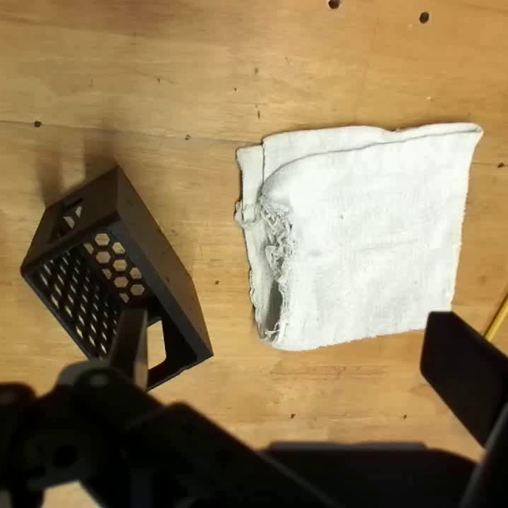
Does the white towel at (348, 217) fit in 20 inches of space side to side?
yes
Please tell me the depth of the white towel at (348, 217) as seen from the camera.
about 49.2 centimetres
